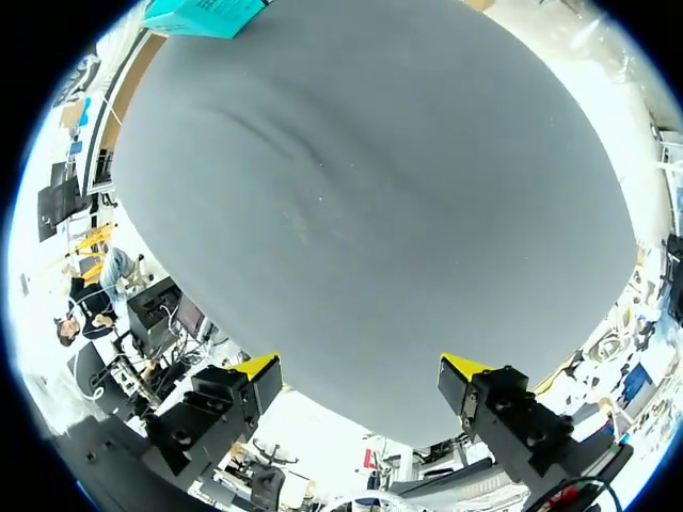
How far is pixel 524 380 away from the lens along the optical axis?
2.34 inches

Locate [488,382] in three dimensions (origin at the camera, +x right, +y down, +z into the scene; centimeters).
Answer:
(4.7, 4.0, 6.4)

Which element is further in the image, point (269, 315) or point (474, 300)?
point (269, 315)

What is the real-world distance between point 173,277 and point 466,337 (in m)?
0.537

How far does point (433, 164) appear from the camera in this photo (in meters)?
0.216

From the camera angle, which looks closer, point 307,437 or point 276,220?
point 276,220

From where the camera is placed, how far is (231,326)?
0.350m

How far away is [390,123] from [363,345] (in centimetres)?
29.1

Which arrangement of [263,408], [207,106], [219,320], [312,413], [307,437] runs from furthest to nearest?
[307,437]
[312,413]
[219,320]
[207,106]
[263,408]

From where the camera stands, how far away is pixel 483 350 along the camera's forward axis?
286 millimetres

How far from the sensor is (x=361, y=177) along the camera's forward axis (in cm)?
23.4

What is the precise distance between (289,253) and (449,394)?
24.6 cm

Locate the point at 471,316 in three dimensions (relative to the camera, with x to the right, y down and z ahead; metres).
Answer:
(0.154, 0.060, 0.270)

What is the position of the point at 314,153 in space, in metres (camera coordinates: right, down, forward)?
(-0.049, -0.138, 0.231)

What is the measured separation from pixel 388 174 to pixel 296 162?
0.361 ft

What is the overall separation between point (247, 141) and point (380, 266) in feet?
0.794

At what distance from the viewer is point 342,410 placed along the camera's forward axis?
38.2 centimetres

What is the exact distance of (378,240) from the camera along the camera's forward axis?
0.842 ft

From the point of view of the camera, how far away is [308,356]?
33.8cm

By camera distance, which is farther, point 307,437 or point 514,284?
point 307,437

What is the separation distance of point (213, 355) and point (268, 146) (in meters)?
1.162

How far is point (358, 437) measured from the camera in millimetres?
1696

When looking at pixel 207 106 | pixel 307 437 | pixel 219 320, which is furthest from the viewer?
pixel 307 437
